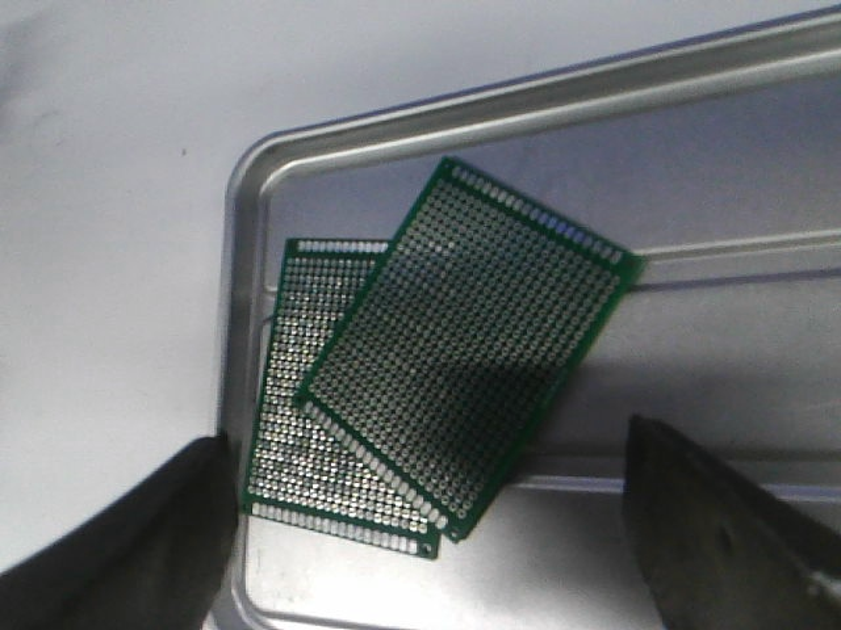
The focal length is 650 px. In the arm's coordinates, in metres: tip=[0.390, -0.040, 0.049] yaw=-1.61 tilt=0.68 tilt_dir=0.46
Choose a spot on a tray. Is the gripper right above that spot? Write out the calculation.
Tray: at (526, 110)
Where the gripper would land: (498, 470)
Gap right in the image ≈ 0.012 m
Gap up in the image ≈ 0.093 m
Image right, in the arm's axes = (cos(yaw), sin(yaw)) = (cos(-1.61), sin(-1.61)) = (-0.039, -0.999)
Image up, in the arm's axes = (-sin(yaw), cos(yaw)) = (0.999, -0.039)
Move = gap right * image right + gap up * image up = 0.012 * (-0.039, -0.999) + 0.093 * (0.999, -0.039) = (0.092, -0.016) m
New position = tip + move = (0.390, -0.040) + (0.092, -0.016) = (0.482, -0.056) m
Length of the move = sqrt(0.092^2 + (-0.016)^2) = 0.093 m
Lined up (within 0.02 m)? 0.093 >= 0.02, so no
